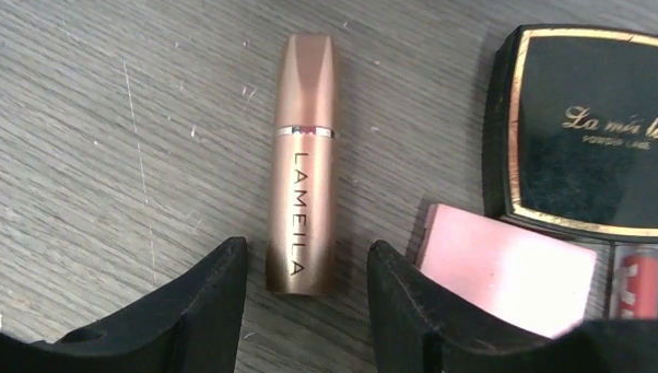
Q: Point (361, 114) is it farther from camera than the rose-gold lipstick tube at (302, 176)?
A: yes
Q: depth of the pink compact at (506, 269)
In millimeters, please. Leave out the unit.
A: 146
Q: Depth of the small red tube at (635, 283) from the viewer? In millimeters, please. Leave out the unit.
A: 147
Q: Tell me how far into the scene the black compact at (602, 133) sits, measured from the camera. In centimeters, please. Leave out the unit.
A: 14.4
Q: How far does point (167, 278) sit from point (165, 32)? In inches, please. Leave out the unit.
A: 3.3
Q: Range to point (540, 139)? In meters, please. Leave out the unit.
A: 0.144
